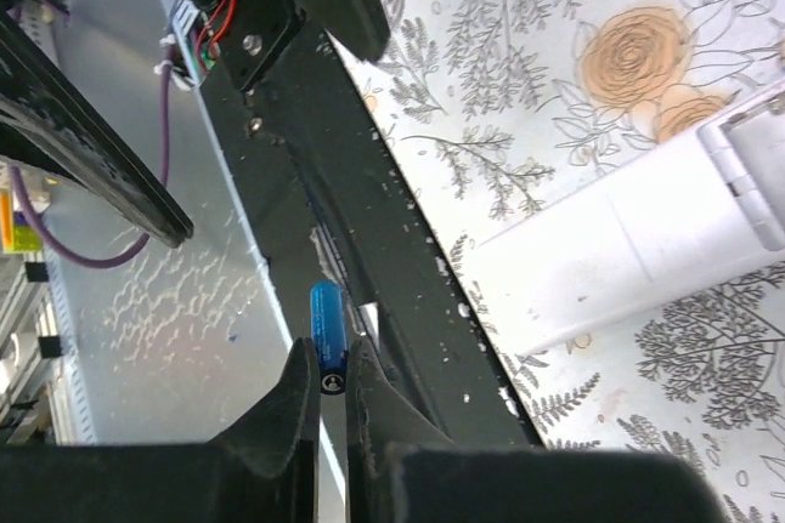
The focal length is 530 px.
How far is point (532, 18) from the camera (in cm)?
23.8
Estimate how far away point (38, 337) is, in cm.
63.2
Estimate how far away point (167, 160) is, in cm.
44.0
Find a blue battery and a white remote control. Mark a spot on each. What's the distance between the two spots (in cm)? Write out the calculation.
Blue battery: pixel (327, 297), depth ≈ 16.1 cm
White remote control: pixel (728, 200), depth ≈ 17.5 cm
Difference in the image plane ≈ 13.8 cm
Depth difference = 17.5 - 16.1 = 1.4 cm
Total distance = √(difference in the image plane² + depth difference²) = √(13.8² + 1.4²) = 13.9 cm
